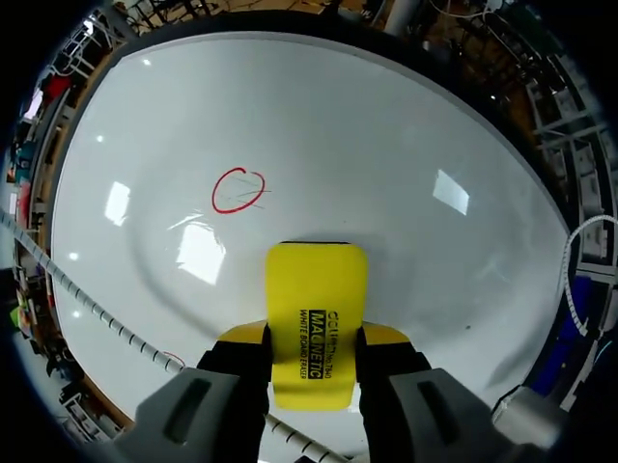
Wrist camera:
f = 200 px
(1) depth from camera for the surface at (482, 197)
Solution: 121 millimetres
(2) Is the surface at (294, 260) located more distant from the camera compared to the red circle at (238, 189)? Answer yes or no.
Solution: no
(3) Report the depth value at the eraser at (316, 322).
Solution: 90 millimetres
